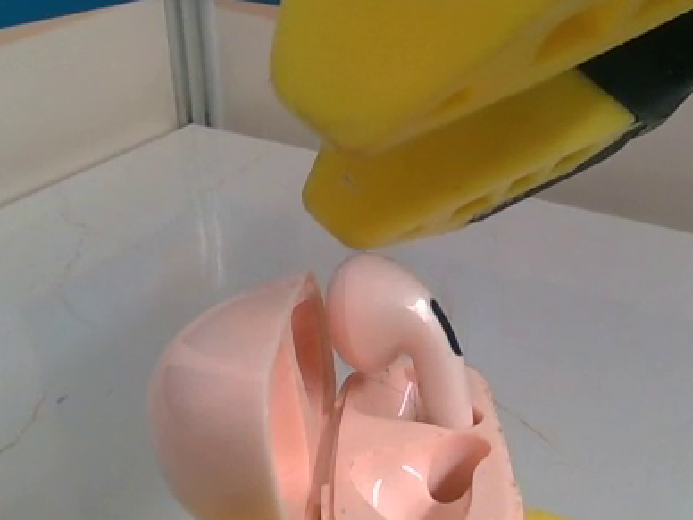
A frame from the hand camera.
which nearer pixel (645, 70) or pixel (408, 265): pixel (645, 70)
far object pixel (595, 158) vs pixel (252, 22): pixel (252, 22)
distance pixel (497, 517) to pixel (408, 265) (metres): 0.474
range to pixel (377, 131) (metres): 0.077
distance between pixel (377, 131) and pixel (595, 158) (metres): 0.084
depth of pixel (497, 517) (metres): 0.067
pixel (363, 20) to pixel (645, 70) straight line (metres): 0.082
